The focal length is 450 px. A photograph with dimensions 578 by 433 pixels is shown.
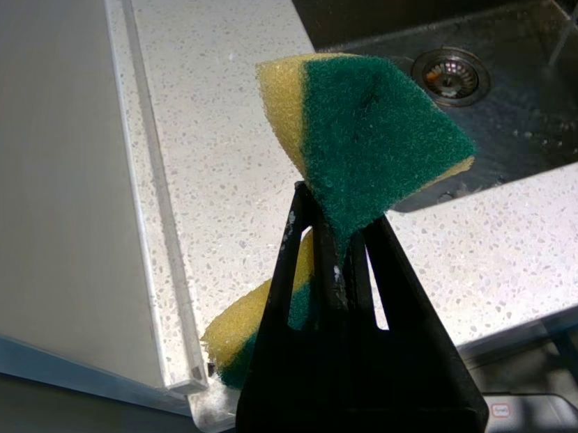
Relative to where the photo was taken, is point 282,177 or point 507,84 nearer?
point 282,177

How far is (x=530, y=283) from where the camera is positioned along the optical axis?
11.89 inches

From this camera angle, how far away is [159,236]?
0.302 m

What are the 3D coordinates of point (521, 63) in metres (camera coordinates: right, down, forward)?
(0.327, -0.215, 0.635)

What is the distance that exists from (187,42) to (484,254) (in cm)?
28.0

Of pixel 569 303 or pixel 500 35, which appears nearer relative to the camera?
pixel 569 303

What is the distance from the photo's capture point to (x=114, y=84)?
1.163 ft

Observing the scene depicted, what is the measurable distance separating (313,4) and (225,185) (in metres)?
0.376

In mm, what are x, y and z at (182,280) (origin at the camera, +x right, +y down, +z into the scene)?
(-69, 41, 296)

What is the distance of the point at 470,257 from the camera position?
0.313 m

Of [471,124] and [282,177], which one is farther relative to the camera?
[471,124]

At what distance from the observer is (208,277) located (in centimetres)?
29.9

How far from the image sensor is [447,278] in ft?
1.002

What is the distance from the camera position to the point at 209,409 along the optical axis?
0.274 metres

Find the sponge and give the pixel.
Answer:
(364, 134)

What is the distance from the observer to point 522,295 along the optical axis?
29.8 cm

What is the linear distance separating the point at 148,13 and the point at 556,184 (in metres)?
0.352

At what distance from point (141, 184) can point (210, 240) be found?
6.0 centimetres
